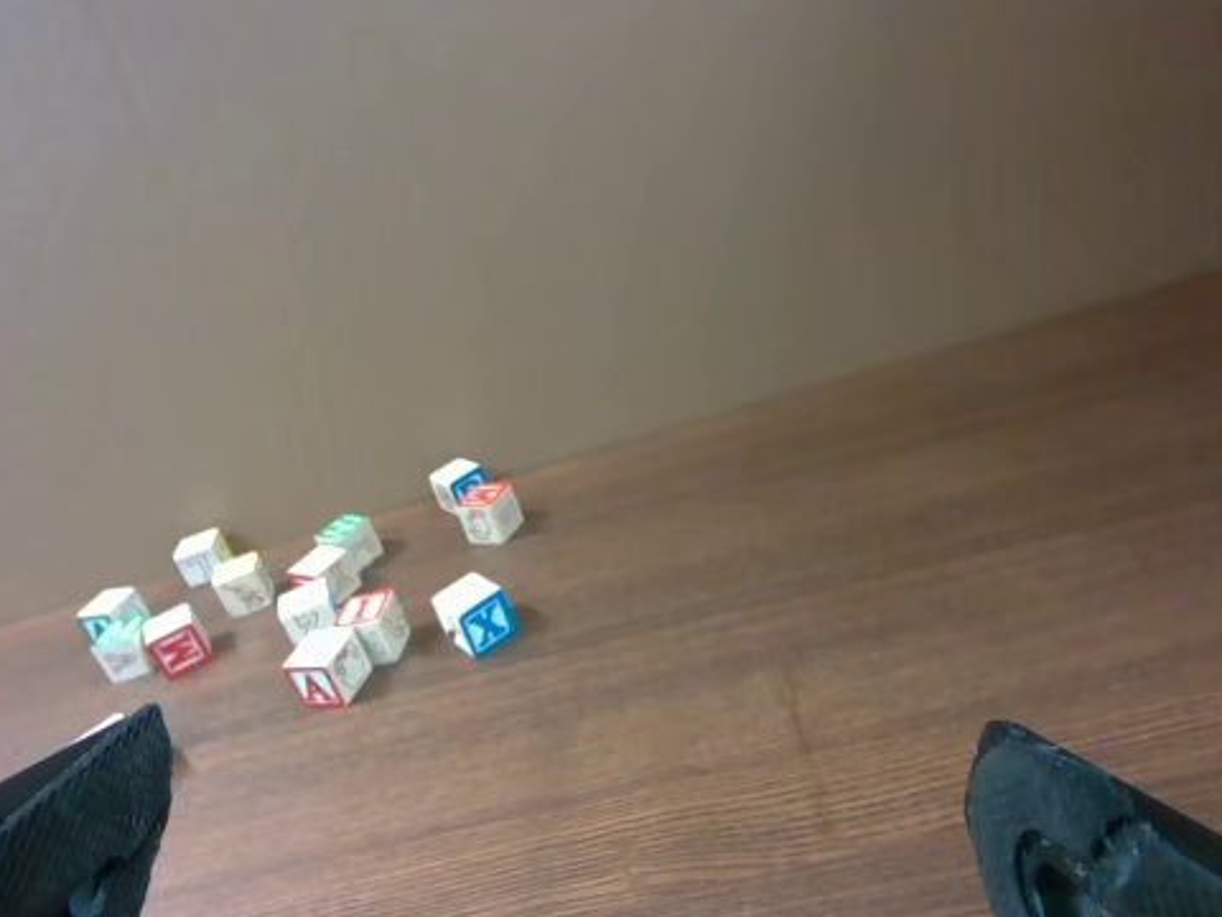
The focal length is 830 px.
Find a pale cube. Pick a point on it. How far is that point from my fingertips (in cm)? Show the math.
Where the fingertips would meet: at (568, 759), depth ≈ 9.5 cm
Pale cube: at (327, 666), depth ≈ 42.5 cm
Ahead = object depth − fingertip depth = 42.5 − 9.5 = 33.0 cm
Right of the fingertips ≈ -12.5 cm
Down from the fingertips ≈ 7.3 cm
Distance = √(ahead² + right² + down²) = √(33.0² + (-12.5)² + 7.3²) = 36.0 cm
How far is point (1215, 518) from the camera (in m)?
0.370
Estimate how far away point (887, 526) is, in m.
0.439
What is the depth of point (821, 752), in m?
0.320
